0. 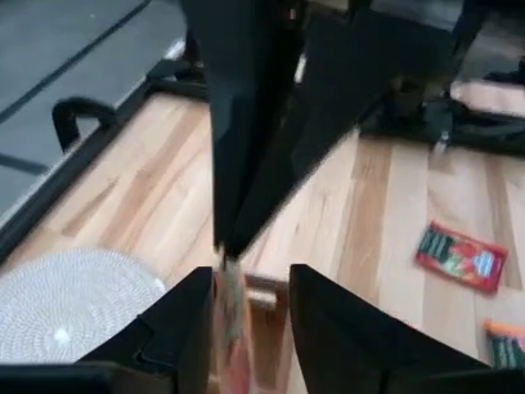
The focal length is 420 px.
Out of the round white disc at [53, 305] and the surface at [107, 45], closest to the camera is the round white disc at [53, 305].
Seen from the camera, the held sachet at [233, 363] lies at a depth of 12.1 centimetres.
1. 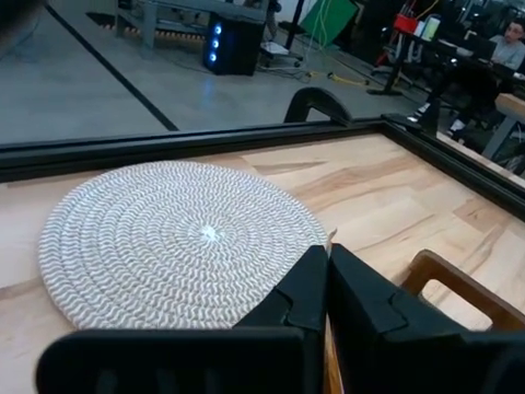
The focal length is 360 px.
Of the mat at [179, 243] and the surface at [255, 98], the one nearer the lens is the mat at [179, 243].
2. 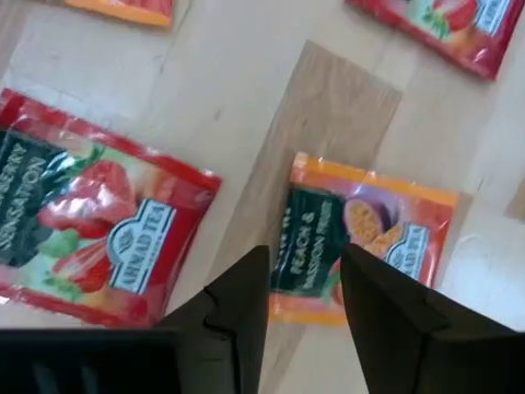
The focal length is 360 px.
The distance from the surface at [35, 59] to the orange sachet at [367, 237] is 13.5 centimetres.
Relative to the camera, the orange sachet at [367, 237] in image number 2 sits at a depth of 14.4 centimetres.
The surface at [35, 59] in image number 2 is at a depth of 11.8 centimetres.
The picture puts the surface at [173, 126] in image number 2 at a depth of 12.8 centimetres.
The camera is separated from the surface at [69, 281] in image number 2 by 12.3 centimetres.
